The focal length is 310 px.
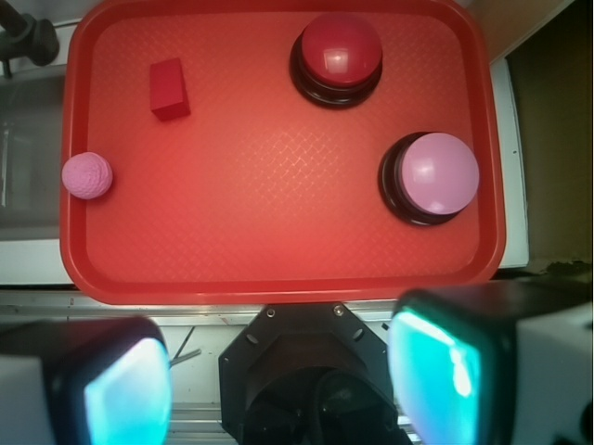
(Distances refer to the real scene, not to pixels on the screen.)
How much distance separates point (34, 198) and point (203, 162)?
0.179m

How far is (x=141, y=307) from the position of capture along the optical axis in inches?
10.90

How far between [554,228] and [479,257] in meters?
0.082

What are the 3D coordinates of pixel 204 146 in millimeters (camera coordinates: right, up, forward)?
(-71, 75, 281)

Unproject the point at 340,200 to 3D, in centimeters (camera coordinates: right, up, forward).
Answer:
(5.3, 2.4, 28.2)

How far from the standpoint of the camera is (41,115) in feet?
0.963

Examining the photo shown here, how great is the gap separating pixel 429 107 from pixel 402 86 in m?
0.033

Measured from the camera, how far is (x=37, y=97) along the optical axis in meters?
0.294

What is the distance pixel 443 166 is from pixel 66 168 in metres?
0.315

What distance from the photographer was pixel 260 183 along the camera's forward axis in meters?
0.281

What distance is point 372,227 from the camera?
28.1 cm

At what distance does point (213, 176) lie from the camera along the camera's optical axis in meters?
0.280

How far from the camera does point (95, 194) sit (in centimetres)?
25.7

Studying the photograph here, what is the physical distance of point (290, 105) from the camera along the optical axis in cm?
28.5

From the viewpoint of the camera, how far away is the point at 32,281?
0.287 m

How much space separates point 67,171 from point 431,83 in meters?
0.341

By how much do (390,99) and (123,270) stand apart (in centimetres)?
29.6

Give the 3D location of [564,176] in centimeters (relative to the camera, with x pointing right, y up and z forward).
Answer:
(26.0, 4.6, 25.8)
